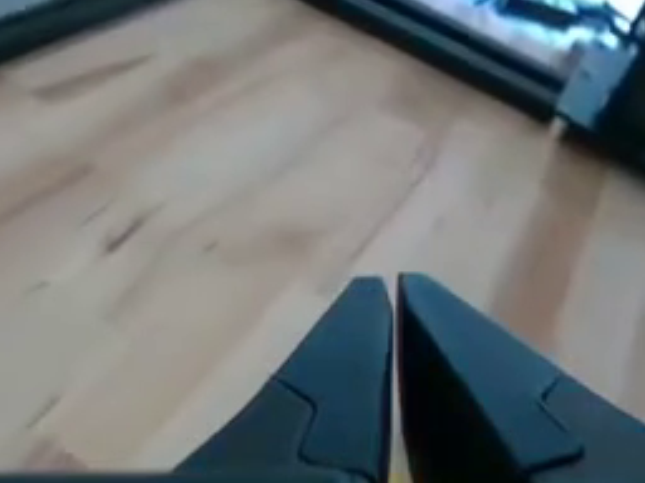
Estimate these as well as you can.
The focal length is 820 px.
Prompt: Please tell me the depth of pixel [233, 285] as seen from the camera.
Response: 41 cm.

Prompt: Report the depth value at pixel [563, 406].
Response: 7 cm.

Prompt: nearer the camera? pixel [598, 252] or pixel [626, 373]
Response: Pixel [626, 373].

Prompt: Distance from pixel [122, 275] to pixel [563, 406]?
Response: 34 cm.

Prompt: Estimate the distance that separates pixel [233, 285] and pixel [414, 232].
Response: 13 cm.

